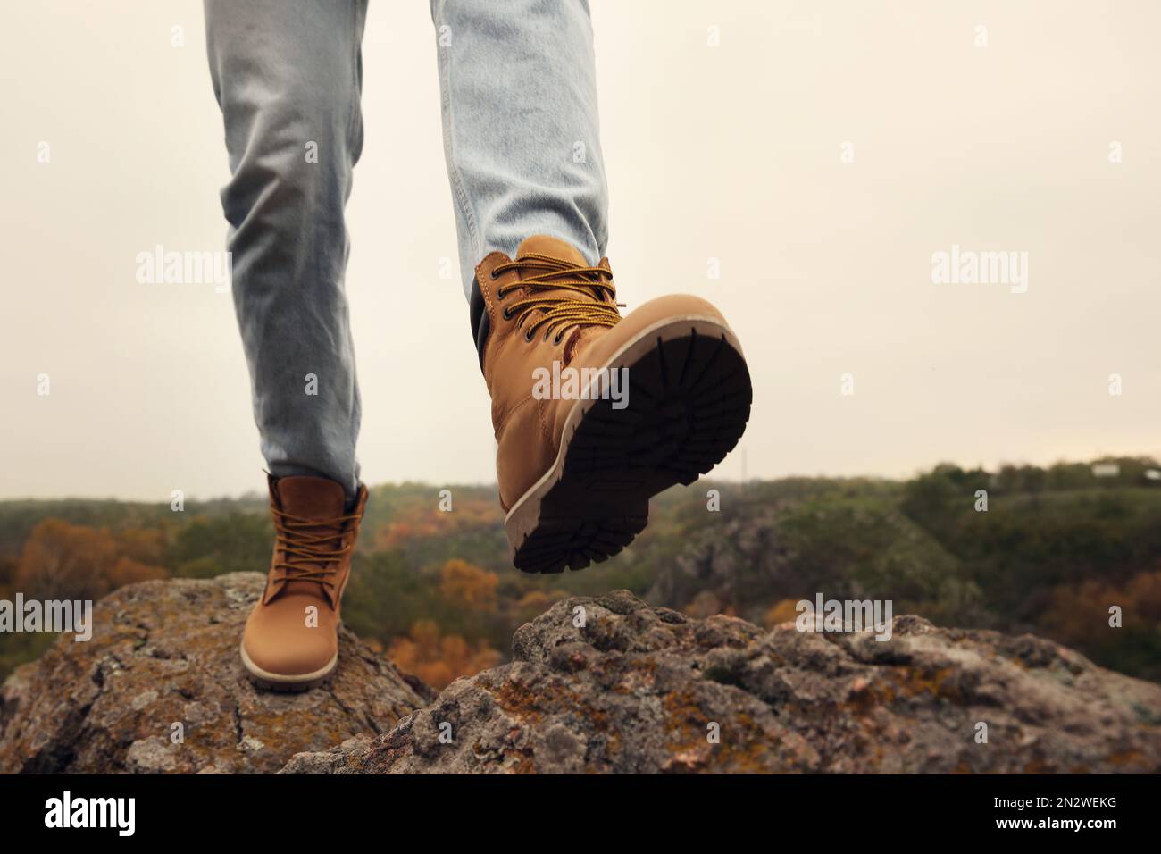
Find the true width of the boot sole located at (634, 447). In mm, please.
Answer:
98
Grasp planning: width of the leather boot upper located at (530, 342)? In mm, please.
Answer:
101
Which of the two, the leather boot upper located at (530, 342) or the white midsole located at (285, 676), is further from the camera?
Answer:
white midsole
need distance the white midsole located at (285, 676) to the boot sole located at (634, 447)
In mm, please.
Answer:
600
